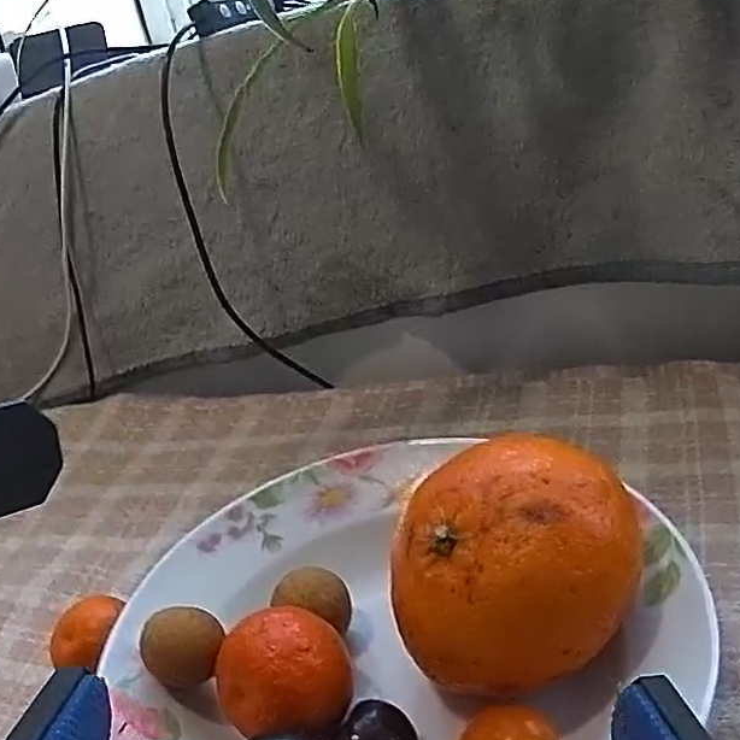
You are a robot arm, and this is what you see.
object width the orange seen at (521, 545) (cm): 6.6
